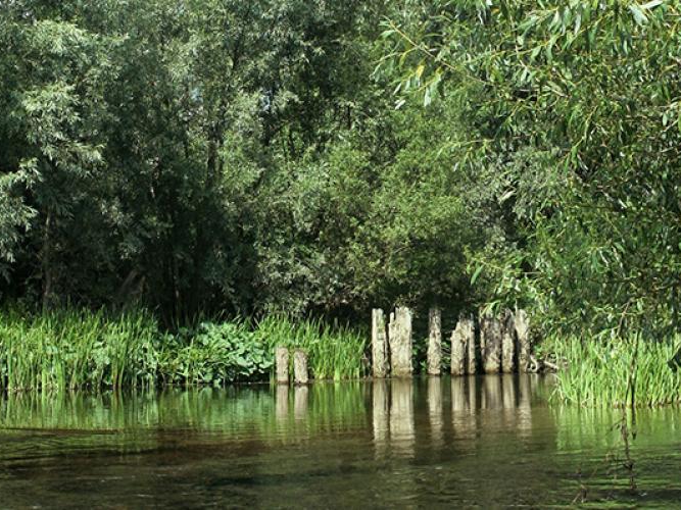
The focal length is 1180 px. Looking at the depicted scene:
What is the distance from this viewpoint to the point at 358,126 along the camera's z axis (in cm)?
3563

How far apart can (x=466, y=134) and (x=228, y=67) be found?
675 centimetres

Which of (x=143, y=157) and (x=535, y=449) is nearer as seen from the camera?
(x=535, y=449)

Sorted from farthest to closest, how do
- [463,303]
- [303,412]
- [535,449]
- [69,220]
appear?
[463,303] > [69,220] > [303,412] > [535,449]

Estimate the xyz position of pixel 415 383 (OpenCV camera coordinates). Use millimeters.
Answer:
(1838, 3161, 29073)

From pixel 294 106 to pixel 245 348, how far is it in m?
9.69

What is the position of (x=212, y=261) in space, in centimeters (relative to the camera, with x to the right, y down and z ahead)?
(-341, 18, 3147)

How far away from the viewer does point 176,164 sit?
3091cm

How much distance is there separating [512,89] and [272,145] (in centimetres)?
2460

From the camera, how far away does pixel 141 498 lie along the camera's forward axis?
1085 centimetres

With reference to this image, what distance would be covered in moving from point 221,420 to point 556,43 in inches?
459

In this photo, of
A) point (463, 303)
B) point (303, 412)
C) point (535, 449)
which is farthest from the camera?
point (463, 303)

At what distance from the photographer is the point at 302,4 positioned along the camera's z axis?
105ft

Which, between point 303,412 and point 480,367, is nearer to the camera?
point 303,412

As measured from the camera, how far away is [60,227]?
29.8 metres

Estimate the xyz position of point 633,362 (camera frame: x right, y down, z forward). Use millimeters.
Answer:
(2318, 852, 9334)

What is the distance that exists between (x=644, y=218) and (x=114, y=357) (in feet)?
64.0

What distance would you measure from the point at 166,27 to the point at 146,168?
460 cm

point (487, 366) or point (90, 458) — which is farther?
point (487, 366)

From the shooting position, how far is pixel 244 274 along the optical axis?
31783 mm

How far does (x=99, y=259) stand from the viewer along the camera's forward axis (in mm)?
30543

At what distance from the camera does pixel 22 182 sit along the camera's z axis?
87.6 ft

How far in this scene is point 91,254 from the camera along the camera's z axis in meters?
30.3
